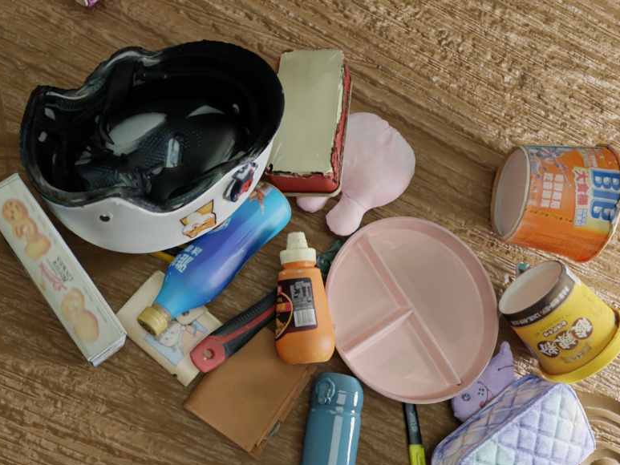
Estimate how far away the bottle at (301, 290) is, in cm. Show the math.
Edges: (300, 231), (300, 364)
Actual size parallel to the image plane ≈ 15.0 cm
Size in the image = 364 - 231 = 133 px
Focal length ≈ 740 px
Distance from the camera = focal length × actual size / size in the image = 740 × 15.0 / 133 = 83.5 cm
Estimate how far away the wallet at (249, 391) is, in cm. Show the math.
Edges: (272, 331), (204, 422)
Actual size parallel to the image plane ≈ 13.1 cm
Size in the image = √((272 - 204)² + (422 - 331)²) = 114 px
Distance from the camera = focal length × actual size / size in the image = 740 × 13.1 / 114 = 85.0 cm
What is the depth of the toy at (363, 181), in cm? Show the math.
Edges: (394, 128), (329, 230)
Actual size parallel to the image plane ≈ 14.8 cm
Size in the image = √((394 - 329)² + (230 - 128)²) = 121 px
Distance from the camera = focal length × actual size / size in the image = 740 × 14.8 / 121 = 90.5 cm
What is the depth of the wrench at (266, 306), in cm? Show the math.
Edges: (192, 362), (343, 241)
Actual size parallel to the image plane ≈ 22.7 cm
Size in the image = √((343 - 192)² + (362 - 241)²) = 193 px
Distance from the camera = focal length × actual size / size in the image = 740 × 22.7 / 193 = 87.0 cm
